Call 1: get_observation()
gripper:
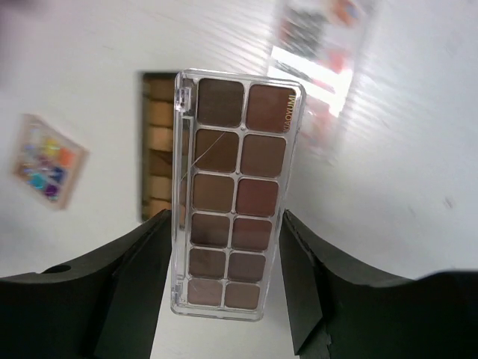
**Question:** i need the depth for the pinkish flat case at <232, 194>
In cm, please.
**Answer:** 13.4

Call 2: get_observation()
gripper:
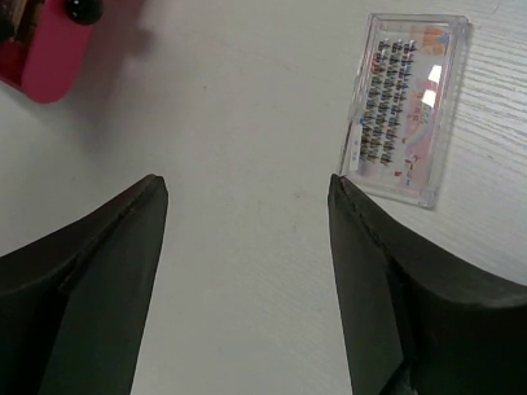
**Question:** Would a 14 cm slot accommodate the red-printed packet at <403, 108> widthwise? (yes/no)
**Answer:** yes

